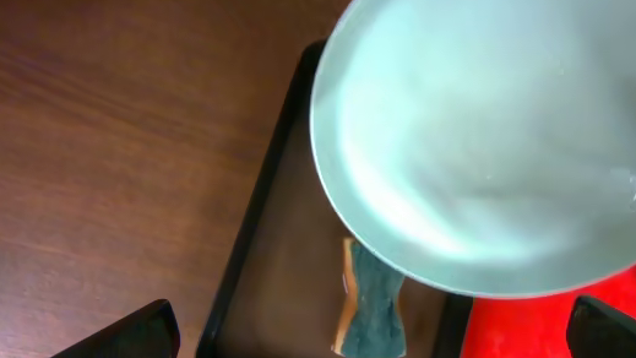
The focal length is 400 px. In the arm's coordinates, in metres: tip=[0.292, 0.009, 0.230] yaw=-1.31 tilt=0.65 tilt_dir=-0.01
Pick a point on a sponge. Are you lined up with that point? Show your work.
Sponge: at (374, 318)
Spot straight below the gripper: (316, 266)
Error right in the picture ≈ 0.044 m
Error up in the picture ≈ -0.037 m
Picture right, in the arm's axes = (cos(yaw), sin(yaw)) = (cos(-1.31), sin(-1.31)) = (0.258, -0.966)
Picture up, in the arm's axes = (-sin(yaw), cos(yaw)) = (0.966, 0.258)
Move = error right · picture right + error up · picture up = 0.044 · (0.258, -0.966) + (-0.037) · (0.966, 0.258) = (-0.024, -0.052) m
Target = tip + move = (0.292, 0.009) + (-0.024, -0.052) = (0.268, -0.043) m
Length of the move = √((-0.024)² + (-0.052)²) = 0.057 m
Lined up (within 0.02 m)? 0.057 ≥ 0.02, so no
